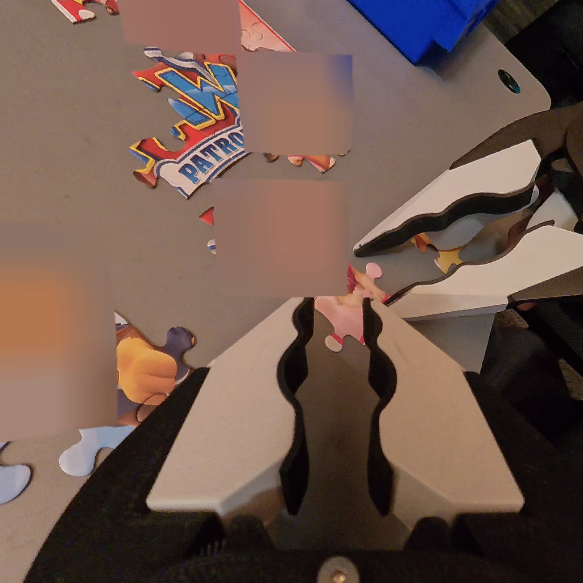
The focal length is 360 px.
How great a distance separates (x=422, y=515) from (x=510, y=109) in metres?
0.455

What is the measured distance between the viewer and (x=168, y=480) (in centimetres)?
6.8

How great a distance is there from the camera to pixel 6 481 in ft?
0.376

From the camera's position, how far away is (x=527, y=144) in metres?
0.171

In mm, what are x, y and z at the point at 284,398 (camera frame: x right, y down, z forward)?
(-1, 26, 85)

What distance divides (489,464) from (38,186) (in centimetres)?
18.4

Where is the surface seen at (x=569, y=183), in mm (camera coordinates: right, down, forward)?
(135, -51, 162)

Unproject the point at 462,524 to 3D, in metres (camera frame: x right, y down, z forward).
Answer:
(0.030, 0.041, 0.054)

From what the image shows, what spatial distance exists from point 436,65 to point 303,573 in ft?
1.383

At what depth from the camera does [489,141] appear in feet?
0.590

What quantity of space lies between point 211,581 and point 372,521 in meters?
0.118

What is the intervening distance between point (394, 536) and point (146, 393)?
118 millimetres

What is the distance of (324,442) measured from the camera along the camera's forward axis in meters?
0.149

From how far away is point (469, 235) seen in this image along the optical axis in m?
0.215

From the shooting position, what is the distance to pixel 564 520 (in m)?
0.050

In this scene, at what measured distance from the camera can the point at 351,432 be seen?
6.09 inches

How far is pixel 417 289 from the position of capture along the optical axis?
168mm
